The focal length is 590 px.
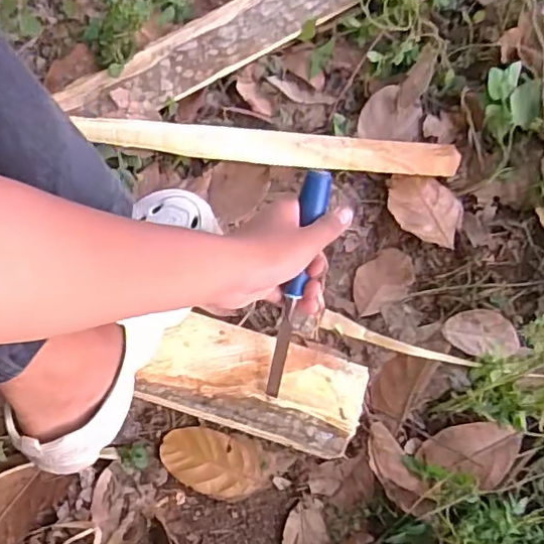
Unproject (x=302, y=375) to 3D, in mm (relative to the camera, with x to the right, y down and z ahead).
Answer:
(29, 100, 562)

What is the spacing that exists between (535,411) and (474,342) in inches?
3.79

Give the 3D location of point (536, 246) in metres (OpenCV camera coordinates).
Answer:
(0.294, -0.026, 0.704)

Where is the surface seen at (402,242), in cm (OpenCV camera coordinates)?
(15.0, -3.2, 71.4)

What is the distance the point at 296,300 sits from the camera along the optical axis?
53.1 centimetres

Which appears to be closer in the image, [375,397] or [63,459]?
[63,459]

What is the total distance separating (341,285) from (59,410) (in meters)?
0.355

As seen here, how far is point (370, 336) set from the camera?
0.640 meters

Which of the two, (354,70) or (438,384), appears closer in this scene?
(438,384)

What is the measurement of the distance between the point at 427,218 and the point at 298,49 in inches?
10.94

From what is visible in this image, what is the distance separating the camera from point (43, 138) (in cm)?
37.2

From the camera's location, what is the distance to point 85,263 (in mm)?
329

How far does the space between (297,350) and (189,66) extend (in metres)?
0.387

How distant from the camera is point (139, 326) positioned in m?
0.526

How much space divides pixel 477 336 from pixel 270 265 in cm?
29.5

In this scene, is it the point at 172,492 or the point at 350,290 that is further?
the point at 350,290

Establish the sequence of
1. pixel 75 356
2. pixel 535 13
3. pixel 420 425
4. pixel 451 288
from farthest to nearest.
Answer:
pixel 535 13, pixel 451 288, pixel 420 425, pixel 75 356

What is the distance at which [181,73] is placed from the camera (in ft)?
2.414

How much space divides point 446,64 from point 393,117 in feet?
0.289

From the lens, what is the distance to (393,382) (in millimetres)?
623

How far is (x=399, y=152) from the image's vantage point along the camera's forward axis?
720mm

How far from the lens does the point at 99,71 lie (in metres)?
0.726

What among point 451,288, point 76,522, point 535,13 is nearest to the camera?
point 76,522
